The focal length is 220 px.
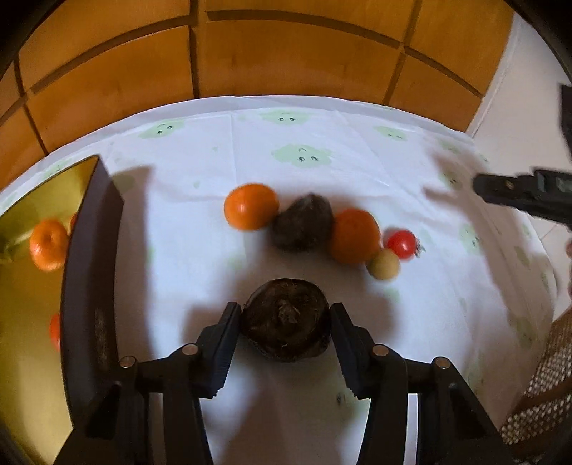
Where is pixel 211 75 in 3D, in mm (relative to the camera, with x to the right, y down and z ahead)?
(-123, -293, 270)

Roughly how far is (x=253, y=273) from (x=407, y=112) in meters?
0.512

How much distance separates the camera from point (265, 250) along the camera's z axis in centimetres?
15.3

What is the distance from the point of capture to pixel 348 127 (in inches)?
10.89

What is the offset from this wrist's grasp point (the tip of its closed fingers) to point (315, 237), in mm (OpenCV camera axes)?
(19, -42, 3)

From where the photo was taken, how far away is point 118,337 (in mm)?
104

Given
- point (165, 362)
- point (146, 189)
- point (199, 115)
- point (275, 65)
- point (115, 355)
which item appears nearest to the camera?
point (165, 362)

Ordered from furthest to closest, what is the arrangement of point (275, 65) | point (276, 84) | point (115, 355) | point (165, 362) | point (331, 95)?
point (331, 95), point (276, 84), point (275, 65), point (115, 355), point (165, 362)

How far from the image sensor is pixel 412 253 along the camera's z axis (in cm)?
15.2

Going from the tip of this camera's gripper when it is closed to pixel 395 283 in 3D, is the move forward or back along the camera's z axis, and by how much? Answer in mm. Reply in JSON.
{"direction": "forward", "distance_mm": 21}

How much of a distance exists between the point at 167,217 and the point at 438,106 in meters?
0.643

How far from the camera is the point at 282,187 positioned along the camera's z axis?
19.0cm

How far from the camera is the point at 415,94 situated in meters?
0.350

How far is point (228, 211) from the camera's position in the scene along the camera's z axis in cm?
14.2

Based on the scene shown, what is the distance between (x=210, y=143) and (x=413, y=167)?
0.263 m

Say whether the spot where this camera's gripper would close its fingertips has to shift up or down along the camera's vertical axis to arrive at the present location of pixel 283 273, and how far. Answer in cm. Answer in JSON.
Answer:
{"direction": "up", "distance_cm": 1.9}

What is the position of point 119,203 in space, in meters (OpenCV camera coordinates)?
(-0.144, -0.040, 0.150)

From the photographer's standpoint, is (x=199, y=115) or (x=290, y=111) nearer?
(x=199, y=115)

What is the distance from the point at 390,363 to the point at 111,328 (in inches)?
5.98

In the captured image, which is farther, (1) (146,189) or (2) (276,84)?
(2) (276,84)

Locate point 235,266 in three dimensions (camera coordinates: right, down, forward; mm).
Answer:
(-32, 11, 143)

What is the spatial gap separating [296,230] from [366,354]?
84 millimetres

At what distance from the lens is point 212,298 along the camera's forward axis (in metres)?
0.129

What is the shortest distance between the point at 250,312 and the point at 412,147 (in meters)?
0.348

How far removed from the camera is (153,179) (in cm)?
17.7

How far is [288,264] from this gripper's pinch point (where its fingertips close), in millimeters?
31

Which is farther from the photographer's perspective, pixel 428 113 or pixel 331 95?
pixel 428 113
